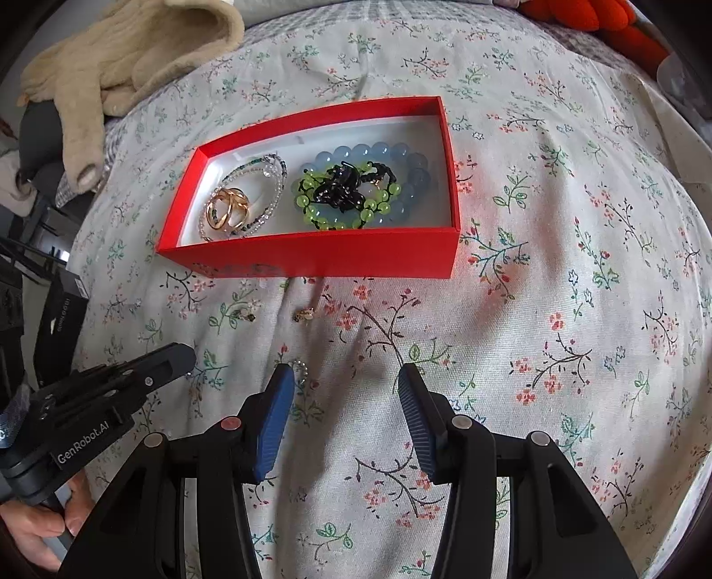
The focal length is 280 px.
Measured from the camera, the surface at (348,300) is 6.3 inches away.
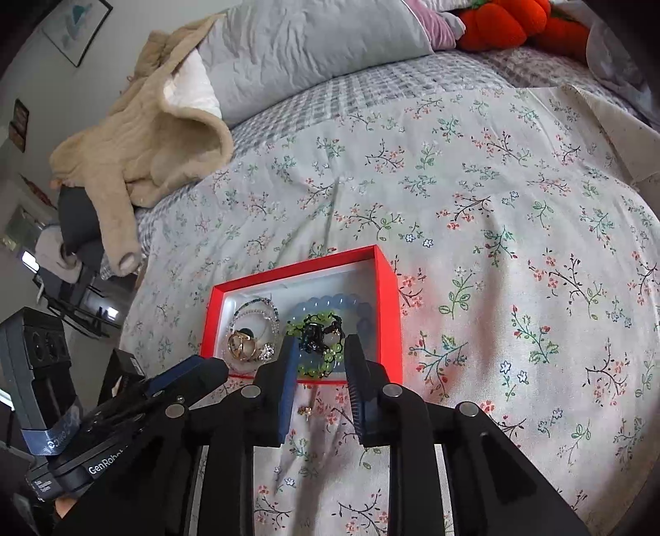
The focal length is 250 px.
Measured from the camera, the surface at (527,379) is 5.0 inches away.
